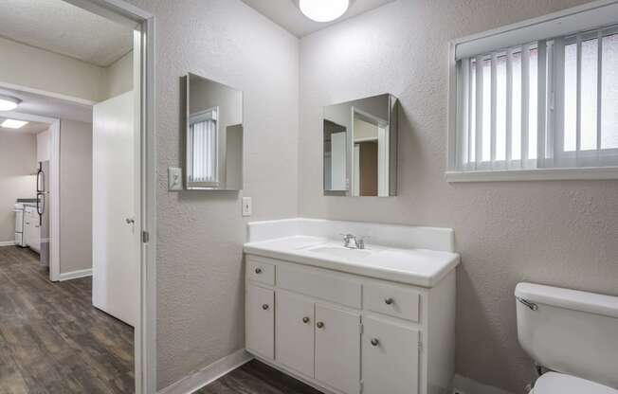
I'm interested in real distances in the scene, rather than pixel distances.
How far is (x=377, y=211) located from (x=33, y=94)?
10.4 feet

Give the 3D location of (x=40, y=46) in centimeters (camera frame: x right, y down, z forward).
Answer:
(-240, -134, 267)

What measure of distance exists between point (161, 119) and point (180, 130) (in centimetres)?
11

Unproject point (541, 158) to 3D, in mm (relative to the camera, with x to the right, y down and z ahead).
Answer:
(1128, -186, 1449)

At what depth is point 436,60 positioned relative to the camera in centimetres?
172

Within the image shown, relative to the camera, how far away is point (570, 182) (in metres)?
1.37

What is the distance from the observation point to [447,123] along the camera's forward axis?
169 centimetres

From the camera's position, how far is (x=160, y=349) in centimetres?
155

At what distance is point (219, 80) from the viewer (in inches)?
72.2

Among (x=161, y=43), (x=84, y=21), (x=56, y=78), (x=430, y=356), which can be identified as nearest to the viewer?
(x=430, y=356)

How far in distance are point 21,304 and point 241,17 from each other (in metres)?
3.41

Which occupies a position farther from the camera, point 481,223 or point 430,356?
point 481,223

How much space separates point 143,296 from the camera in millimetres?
1497

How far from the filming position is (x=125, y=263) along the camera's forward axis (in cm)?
250

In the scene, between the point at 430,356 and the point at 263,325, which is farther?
the point at 263,325

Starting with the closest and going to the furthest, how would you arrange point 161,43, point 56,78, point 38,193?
point 161,43
point 56,78
point 38,193

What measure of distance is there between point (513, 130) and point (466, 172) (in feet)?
0.97

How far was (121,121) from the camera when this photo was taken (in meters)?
2.54

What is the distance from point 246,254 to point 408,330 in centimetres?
109

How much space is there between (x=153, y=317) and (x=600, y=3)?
99.4 inches

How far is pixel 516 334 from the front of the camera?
1.51 meters

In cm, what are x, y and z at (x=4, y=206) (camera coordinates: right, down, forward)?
(-615, 20, 604)

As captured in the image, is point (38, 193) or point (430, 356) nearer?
point (430, 356)
